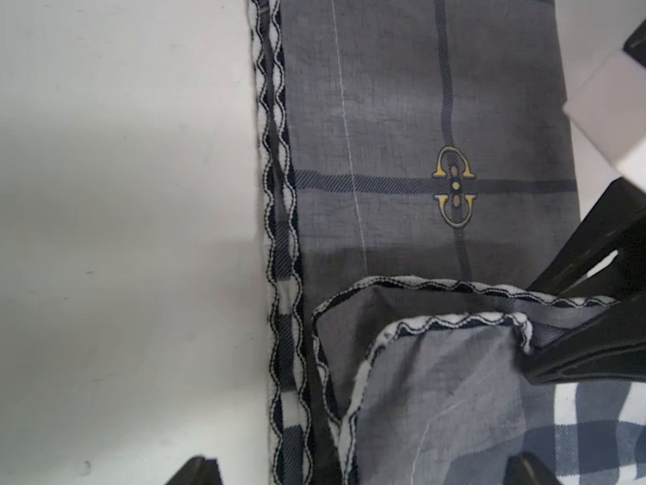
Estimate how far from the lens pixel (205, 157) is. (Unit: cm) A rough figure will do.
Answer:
16 centimetres
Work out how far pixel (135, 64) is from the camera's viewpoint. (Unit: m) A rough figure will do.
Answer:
0.16 metres
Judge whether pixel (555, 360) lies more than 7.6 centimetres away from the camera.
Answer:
Yes
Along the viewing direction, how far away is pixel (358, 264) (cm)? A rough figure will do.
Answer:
18 centimetres
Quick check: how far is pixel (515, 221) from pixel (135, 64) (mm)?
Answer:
197 millimetres
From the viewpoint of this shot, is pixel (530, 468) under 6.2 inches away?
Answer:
Yes
